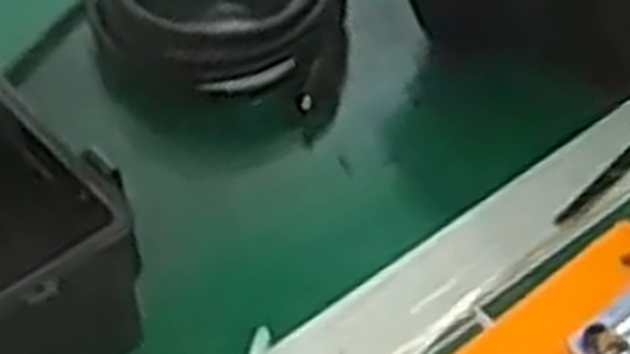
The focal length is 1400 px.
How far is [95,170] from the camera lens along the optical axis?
0.559 metres

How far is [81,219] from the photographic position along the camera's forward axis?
59.7 centimetres

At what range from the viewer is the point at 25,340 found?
553 millimetres

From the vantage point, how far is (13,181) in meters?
0.595

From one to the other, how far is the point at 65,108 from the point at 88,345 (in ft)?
0.588

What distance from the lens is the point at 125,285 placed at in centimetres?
56.5

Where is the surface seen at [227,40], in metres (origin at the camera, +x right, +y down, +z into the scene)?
(-0.042, -0.066, 0.683)

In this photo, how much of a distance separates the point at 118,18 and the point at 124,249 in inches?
7.01

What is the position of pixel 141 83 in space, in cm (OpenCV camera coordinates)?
(-8.6, -4.6, 70.2)

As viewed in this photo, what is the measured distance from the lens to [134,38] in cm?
69.7

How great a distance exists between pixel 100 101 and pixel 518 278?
0.241 m

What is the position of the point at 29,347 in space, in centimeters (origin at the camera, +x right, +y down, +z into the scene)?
(-11.2, 6.7, 55.4)

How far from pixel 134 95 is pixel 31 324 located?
18.4 centimetres

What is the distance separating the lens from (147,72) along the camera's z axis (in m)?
0.700

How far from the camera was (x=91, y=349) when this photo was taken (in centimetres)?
56.7

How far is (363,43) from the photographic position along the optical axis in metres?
0.733
